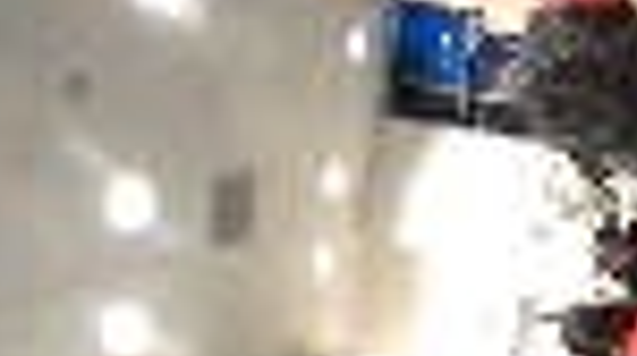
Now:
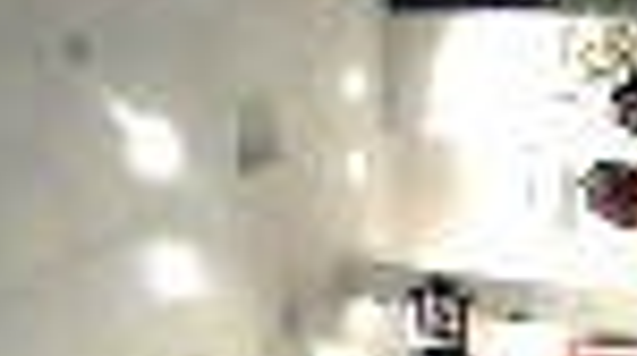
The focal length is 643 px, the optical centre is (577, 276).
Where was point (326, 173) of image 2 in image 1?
[293, 262]
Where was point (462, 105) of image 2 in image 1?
[436, 221]
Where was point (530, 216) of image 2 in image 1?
[484, 340]
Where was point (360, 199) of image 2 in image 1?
[321, 294]
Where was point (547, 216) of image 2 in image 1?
[501, 343]
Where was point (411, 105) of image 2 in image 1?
[387, 212]
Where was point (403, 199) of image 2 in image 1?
[363, 302]
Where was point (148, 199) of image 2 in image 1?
[115, 251]
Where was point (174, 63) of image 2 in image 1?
[167, 121]
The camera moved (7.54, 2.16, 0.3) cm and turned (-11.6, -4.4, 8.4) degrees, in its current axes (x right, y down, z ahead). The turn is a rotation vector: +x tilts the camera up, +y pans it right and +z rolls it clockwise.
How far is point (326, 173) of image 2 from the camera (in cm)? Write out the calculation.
Match in image 1: (293, 262)
Lens distortion: too large to triangulate
Depth ≈ 543.6 cm
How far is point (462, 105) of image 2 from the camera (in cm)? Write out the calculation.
Match in image 1: (436, 221)
Lens distortion: small
Without the rotation = (436, 221) rotated by (11.6, 4.4, -8.4) degrees = (467, 106)
Shift in x = 467 - 462 = 5 px, too small to triangulate
Depth ≈ 616.8 cm
